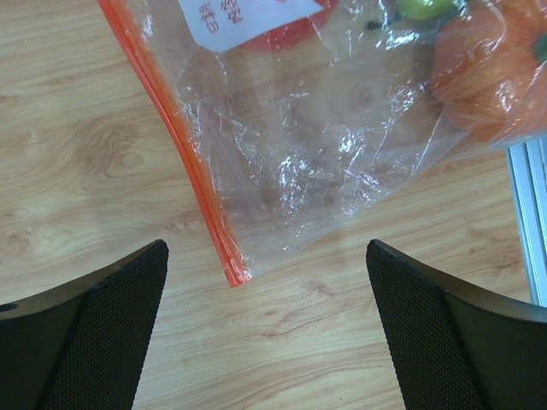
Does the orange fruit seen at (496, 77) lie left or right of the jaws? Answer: To center on the orange fruit seen at (496, 77), the arm must translate right.
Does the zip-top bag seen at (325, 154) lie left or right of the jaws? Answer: To center on the zip-top bag seen at (325, 154), the arm must translate right.
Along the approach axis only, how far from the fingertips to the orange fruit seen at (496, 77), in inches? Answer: In the gripper's forward direction, the gap from the tips to the orange fruit seen at (496, 77) measures 2.6 inches.
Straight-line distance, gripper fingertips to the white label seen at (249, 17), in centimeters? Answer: The white label seen at (249, 17) lies roughly 9.9 centimeters from the fingertips.
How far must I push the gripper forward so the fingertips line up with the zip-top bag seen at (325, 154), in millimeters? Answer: The zip-top bag seen at (325, 154) lies ahead of the gripper tips, along the gripper axis, by 76 millimeters.
